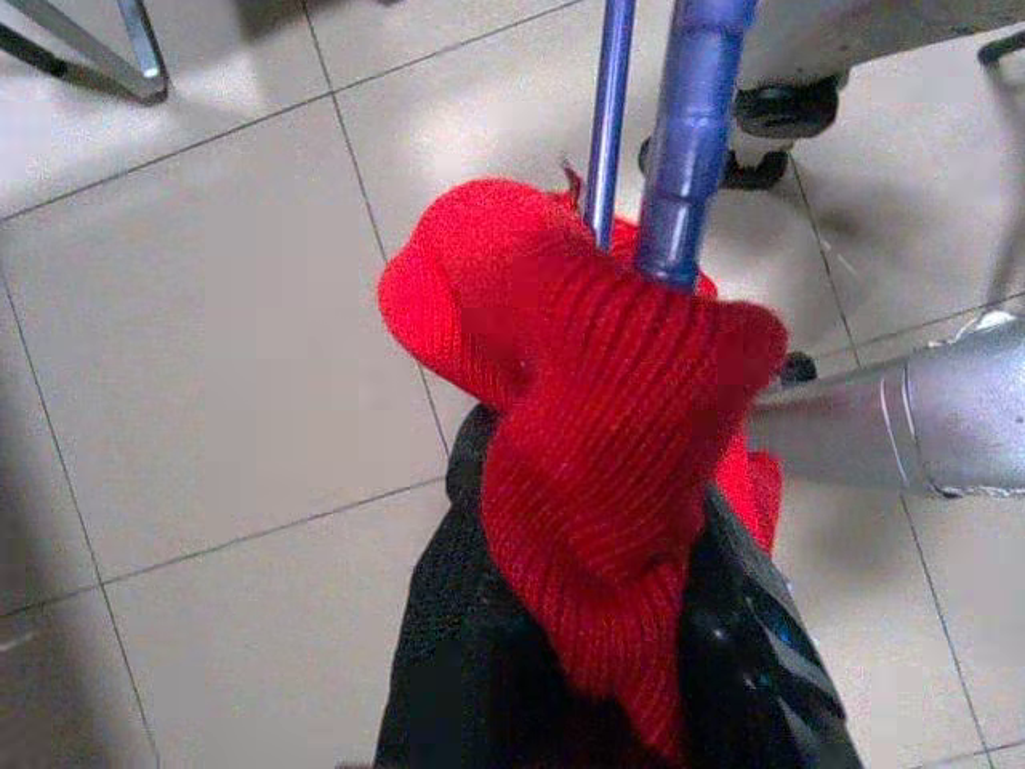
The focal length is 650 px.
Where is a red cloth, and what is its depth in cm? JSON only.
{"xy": [620, 380], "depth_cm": 5.3}
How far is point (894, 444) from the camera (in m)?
0.349
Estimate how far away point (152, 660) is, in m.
0.910
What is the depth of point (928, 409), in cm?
32.8
